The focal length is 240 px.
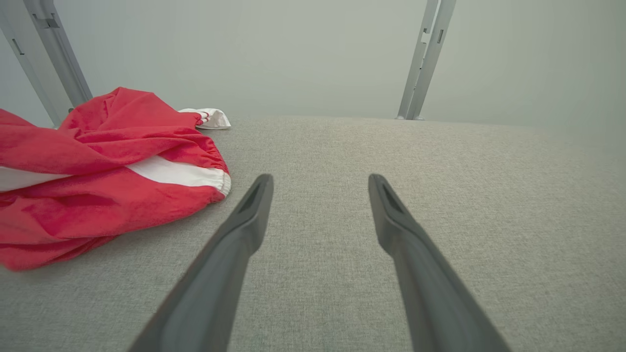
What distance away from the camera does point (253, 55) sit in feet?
2.20

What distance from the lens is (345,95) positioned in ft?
2.45

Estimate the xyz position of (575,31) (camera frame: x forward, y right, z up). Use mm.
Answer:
(647, 765, 402)

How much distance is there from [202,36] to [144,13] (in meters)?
0.15

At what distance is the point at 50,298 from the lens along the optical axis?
173 millimetres

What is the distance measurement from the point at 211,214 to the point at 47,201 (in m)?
0.13

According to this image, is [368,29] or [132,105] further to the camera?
[368,29]

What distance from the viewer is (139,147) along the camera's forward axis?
0.21m

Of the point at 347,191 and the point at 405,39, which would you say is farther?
the point at 405,39

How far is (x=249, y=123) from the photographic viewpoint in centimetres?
41.8

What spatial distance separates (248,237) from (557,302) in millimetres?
264

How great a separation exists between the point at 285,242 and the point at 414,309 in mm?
168

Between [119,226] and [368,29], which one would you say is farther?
[368,29]

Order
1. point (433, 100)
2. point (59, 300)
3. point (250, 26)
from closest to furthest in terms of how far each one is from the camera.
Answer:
point (59, 300)
point (250, 26)
point (433, 100)

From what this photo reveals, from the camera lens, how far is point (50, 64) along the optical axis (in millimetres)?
628

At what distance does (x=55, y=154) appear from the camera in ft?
0.56

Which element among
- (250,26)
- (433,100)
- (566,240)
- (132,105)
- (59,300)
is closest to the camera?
(59,300)

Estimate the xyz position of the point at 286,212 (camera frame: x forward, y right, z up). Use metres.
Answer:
(0.245, -0.027, -0.045)

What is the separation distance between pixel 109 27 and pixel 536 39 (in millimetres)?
1196

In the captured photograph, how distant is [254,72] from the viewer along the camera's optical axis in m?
0.70

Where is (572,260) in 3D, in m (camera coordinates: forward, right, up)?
(0.214, 0.247, -0.088)

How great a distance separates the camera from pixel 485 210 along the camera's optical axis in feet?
0.85

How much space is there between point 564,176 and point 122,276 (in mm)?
534
